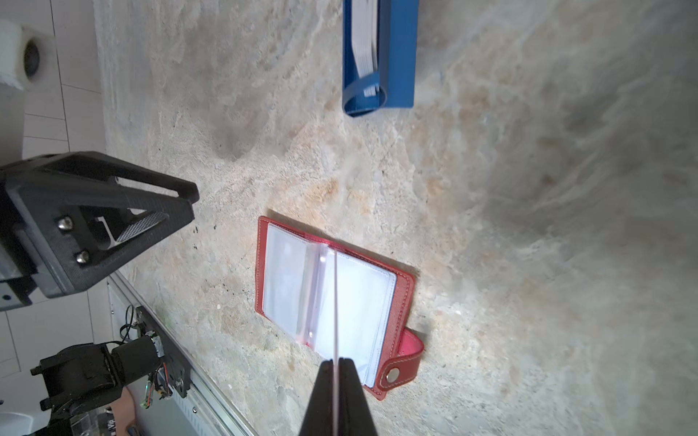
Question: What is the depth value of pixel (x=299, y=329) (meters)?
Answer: 0.229 meters from the camera.

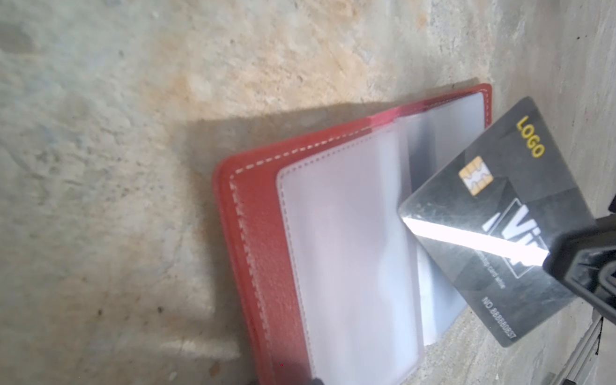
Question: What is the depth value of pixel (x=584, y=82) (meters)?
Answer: 0.312 meters from the camera.

